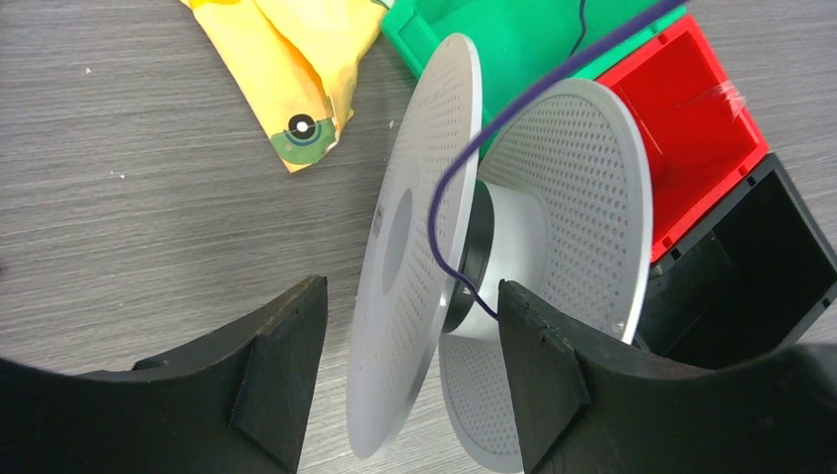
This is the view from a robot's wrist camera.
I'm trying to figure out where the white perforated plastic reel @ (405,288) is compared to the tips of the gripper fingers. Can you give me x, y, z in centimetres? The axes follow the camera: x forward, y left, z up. (1.6, 0.3, -0.1)
